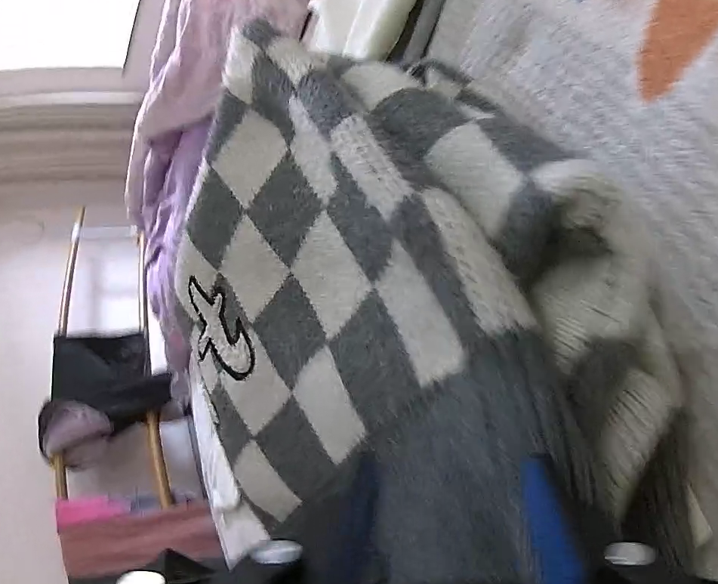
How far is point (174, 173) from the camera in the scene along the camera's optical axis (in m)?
1.062

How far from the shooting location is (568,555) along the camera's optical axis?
0.067 m

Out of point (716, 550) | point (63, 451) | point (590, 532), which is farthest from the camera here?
point (63, 451)

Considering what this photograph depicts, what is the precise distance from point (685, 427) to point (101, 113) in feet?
11.903

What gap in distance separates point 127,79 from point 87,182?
2.731ft

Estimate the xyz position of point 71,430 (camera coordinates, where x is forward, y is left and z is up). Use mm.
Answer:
(1677, 1284, -532)

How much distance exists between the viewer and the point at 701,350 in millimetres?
146

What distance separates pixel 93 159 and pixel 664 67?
12.253ft

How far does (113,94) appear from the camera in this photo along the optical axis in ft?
9.388

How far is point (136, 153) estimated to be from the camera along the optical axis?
142.4 cm

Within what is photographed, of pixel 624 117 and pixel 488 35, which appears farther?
pixel 488 35

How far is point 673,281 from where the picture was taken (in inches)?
6.21

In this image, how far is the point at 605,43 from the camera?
0.598ft

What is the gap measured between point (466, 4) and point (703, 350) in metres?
0.269

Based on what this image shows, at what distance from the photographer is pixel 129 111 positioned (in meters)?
2.911

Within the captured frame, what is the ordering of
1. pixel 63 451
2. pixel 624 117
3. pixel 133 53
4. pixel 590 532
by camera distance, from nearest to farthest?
pixel 590 532 → pixel 624 117 → pixel 63 451 → pixel 133 53

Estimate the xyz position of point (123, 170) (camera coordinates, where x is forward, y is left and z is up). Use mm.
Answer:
(3215, 1864, 975)

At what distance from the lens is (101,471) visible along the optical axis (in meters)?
1.755

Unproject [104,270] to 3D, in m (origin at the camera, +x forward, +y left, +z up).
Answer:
(2.890, 1.784, 0.200)

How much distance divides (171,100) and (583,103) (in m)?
0.863

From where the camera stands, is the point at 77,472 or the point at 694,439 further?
the point at 77,472

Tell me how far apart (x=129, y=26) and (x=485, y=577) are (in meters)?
3.678

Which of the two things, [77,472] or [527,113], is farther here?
[77,472]
